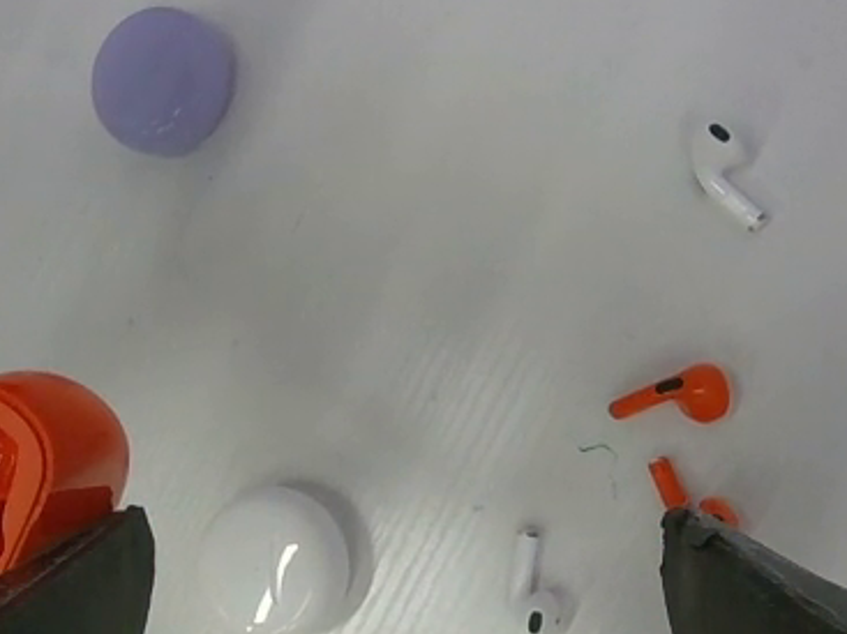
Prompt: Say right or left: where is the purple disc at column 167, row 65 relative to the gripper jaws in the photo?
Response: Left

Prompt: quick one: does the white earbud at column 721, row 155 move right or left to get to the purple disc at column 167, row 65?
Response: Left

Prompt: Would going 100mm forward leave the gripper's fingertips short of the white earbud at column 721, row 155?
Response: Yes

